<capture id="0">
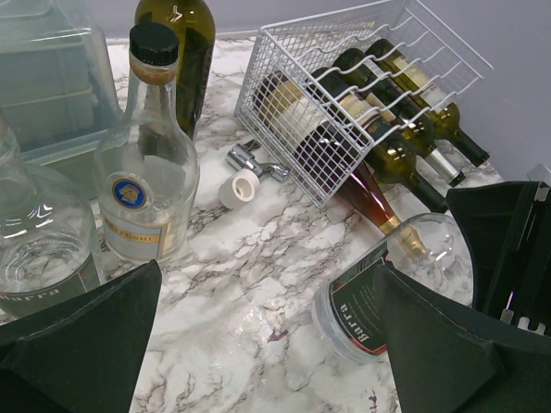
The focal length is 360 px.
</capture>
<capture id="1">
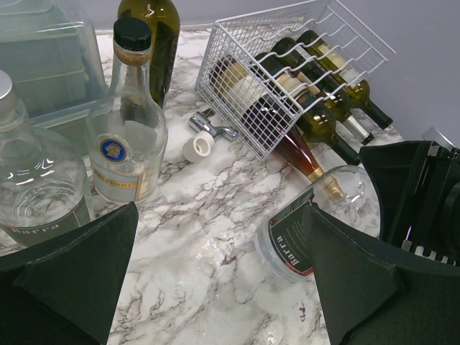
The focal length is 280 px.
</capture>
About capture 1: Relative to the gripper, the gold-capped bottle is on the left.
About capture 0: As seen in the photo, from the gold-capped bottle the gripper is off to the right.
